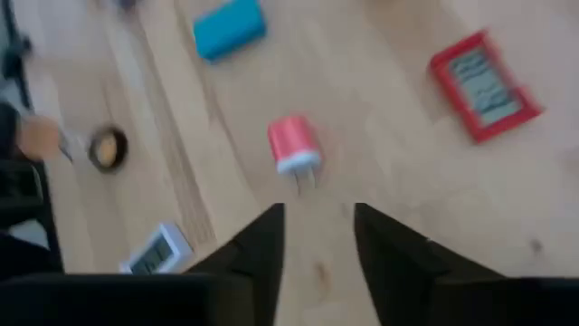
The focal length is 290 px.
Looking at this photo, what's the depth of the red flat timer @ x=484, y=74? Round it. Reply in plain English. Relative to the camera, the red flat timer @ x=484, y=74 sits at a depth of 7 inches.
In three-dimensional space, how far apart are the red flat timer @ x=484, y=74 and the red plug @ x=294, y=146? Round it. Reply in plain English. The straight-line distance between the red flat timer @ x=484, y=74 and the red plug @ x=294, y=146 is 5 inches.
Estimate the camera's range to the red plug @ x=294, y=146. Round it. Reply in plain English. In this image, the depth of the red plug @ x=294, y=146 is roughly 8 inches.
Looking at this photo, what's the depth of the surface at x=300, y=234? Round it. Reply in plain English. The distance between the camera and the surface at x=300, y=234 comes out to 8 inches.
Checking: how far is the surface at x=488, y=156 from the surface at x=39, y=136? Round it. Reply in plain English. The actual distance between the surface at x=488, y=156 and the surface at x=39, y=136 is close to 13 inches.
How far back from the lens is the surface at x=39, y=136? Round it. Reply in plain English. The estimated depth of the surface at x=39, y=136 from the camera is 9 inches.
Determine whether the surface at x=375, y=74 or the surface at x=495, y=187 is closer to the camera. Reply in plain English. Between the surface at x=375, y=74 and the surface at x=495, y=187, the lens is nearest to the surface at x=495, y=187.
